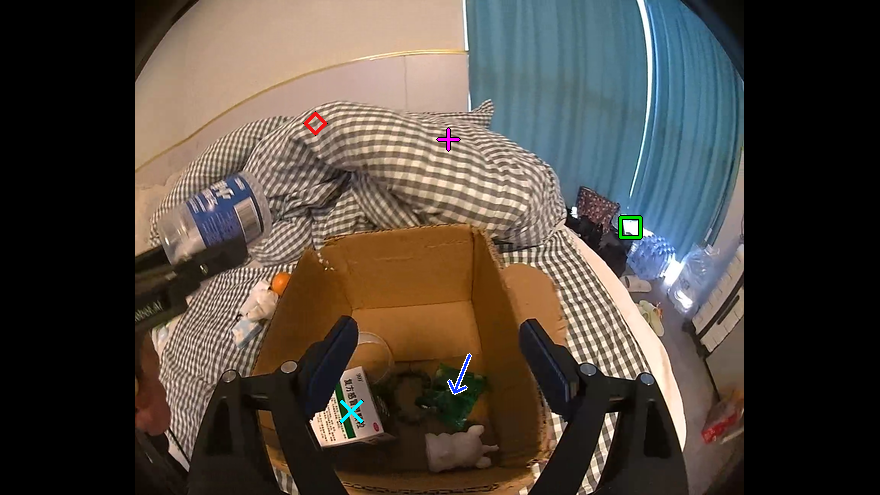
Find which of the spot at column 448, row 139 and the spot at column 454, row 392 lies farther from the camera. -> The spot at column 448, row 139.
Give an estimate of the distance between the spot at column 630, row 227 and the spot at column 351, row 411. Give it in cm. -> Approximately 227.6 cm.
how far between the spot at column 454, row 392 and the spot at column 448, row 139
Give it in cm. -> Approximately 34.3 cm.
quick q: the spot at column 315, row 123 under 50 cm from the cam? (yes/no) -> Yes.
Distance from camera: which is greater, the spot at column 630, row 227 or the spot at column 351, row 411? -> The spot at column 630, row 227.
